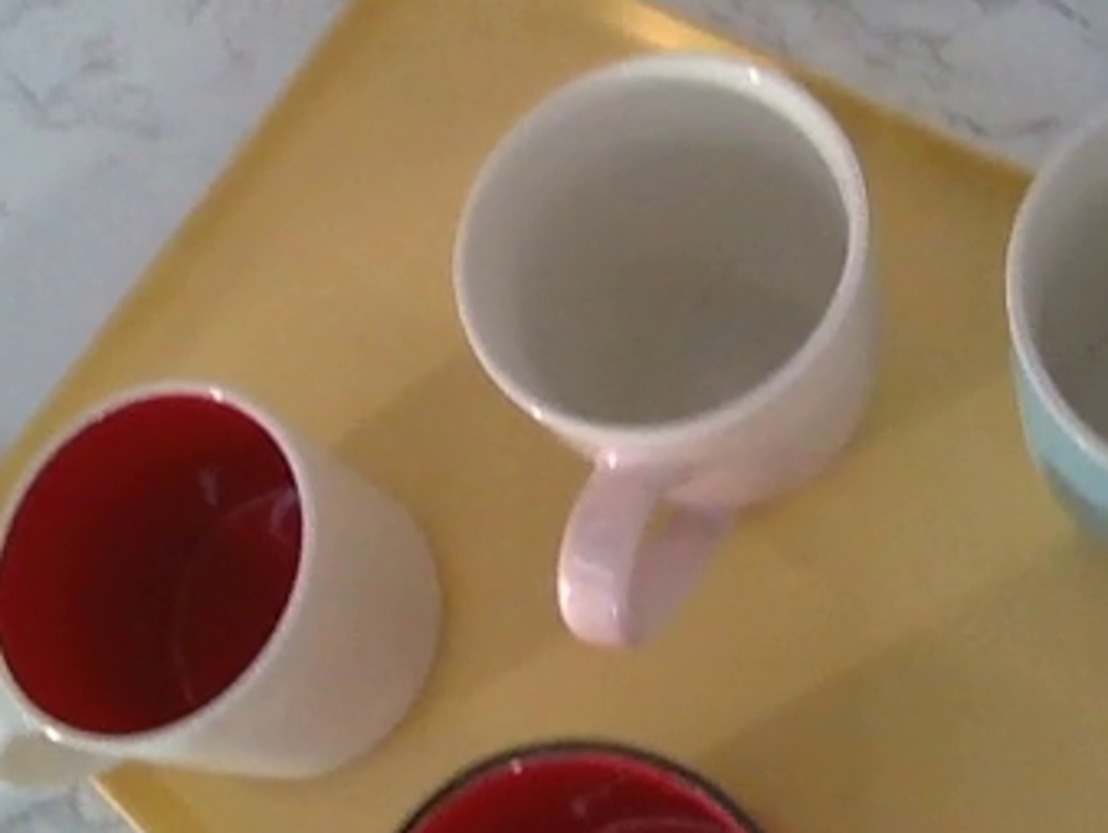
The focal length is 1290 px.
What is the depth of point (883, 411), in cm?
32.4
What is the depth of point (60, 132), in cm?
45.6
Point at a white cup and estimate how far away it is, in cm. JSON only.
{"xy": [667, 247], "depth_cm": 31.1}
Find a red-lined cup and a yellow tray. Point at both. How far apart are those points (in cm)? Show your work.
Red-lined cup: at (208, 598), depth ~ 35.8 cm
Yellow tray: at (978, 723), depth ~ 29.2 cm
Offset in the image plane ~ 19.2 cm
Depth offset = 35.8 - 29.2 = 6.6 cm
Straight-line distance = sqrt(offset in the image plane**2 + depth offset**2) = sqrt(19.2**2 + 6.6**2) = 20.3 cm
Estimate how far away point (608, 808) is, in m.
0.290
